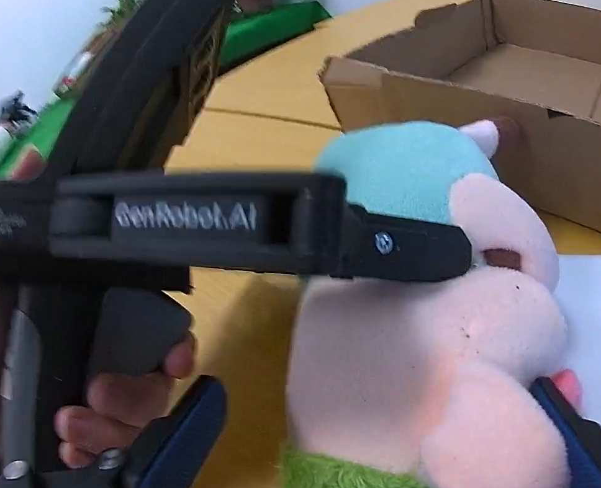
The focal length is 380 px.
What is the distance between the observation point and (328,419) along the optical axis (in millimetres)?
100

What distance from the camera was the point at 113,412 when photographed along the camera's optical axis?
0.121m

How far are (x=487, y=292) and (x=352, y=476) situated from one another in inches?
2.54

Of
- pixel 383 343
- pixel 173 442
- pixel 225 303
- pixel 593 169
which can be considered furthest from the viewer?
pixel 225 303

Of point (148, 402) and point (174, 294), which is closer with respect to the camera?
point (148, 402)

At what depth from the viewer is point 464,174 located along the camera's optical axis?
0.132m

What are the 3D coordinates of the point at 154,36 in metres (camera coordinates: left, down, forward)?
(0.052, -0.069, 0.109)

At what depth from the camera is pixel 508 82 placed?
0.353 metres

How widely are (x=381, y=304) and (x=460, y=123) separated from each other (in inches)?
6.53

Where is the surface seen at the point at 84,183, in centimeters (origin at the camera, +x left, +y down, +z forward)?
(5.5, -1.5, 8.4)

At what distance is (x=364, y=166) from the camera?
0.151 metres

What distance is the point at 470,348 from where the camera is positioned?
0.091 m

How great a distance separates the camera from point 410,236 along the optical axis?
0.318 feet

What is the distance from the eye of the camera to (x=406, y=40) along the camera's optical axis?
0.328 meters

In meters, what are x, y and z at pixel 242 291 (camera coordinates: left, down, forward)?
(0.040, 0.032, 0.256)

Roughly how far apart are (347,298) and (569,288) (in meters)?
0.124

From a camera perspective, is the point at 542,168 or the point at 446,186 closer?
the point at 446,186

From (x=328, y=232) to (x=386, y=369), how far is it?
1.88 inches

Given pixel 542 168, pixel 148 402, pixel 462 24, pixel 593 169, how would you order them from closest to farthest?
1. pixel 148 402
2. pixel 593 169
3. pixel 542 168
4. pixel 462 24

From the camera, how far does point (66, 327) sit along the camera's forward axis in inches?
4.60

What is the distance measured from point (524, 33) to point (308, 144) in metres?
0.356

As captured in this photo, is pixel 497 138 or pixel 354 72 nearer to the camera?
pixel 497 138

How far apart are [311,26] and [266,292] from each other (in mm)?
1233
